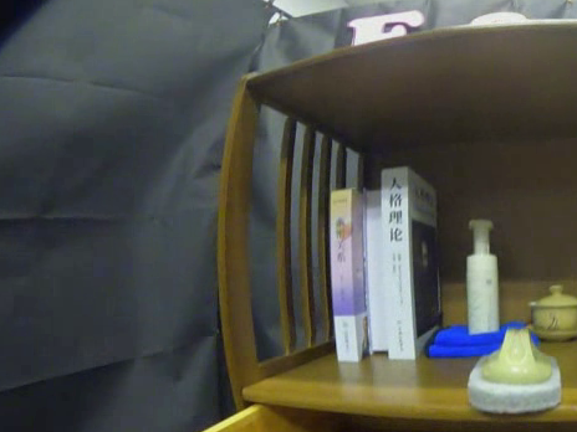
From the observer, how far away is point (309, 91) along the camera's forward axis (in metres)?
0.486

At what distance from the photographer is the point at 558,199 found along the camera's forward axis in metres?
0.540

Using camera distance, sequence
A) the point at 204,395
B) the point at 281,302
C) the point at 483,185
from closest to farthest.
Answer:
the point at 281,302 → the point at 483,185 → the point at 204,395

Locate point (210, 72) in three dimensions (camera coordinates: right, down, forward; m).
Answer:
(-0.318, -0.533, 1.238)

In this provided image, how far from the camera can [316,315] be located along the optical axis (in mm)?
545

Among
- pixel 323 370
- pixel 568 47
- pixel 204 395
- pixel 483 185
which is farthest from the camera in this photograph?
pixel 204 395

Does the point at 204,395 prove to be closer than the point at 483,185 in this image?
No

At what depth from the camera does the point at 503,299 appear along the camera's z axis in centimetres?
55.4

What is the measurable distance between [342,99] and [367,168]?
0.245m

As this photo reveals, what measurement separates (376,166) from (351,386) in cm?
47.9

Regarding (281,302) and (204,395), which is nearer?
(281,302)

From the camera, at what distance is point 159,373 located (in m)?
0.857

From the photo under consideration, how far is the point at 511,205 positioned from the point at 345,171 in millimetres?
275

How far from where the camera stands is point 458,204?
63.0cm

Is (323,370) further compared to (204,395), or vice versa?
(204,395)

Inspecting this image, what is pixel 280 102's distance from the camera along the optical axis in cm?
51.7

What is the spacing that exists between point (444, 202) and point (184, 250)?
65.1cm

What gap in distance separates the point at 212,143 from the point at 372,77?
79.7 cm

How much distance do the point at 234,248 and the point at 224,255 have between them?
0.63 inches

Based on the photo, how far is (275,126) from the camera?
3.928 ft

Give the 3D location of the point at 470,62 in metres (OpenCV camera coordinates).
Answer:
(0.164, -0.199, 0.386)

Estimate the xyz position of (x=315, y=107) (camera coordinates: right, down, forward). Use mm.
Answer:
(20, -164, 533)

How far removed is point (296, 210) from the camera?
561mm
